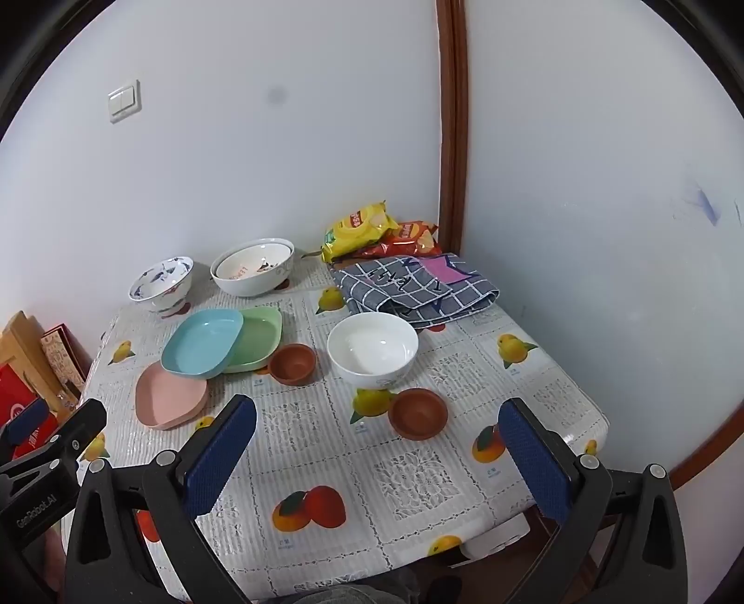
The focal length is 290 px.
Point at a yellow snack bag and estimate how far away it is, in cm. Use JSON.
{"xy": [360, 229], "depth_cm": 60.5}
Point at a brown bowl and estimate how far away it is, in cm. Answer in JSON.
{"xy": [417, 414], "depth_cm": 33.8}
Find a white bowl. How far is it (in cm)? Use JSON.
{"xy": [373, 349], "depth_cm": 43.1}
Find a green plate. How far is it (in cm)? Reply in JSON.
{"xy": [259, 336], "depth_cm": 46.2}
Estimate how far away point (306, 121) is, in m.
0.53
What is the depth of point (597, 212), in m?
0.36
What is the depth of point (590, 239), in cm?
39.4
